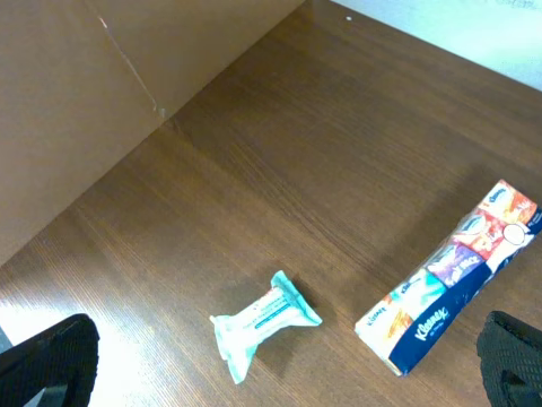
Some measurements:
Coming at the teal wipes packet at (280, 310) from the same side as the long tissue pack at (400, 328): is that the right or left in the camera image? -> right
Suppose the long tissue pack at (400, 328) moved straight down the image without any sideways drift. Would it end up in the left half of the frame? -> no
